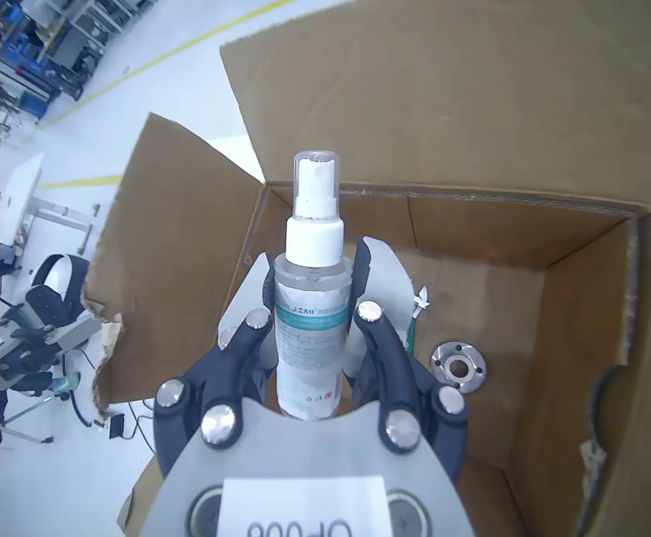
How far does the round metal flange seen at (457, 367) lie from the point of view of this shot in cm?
26.7 centimeters
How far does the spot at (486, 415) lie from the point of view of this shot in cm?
25.4 centimeters
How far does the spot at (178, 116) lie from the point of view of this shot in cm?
193.8 centimeters
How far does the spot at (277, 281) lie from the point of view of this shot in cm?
11.0 centimeters
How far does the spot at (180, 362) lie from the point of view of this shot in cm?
21.8 centimeters
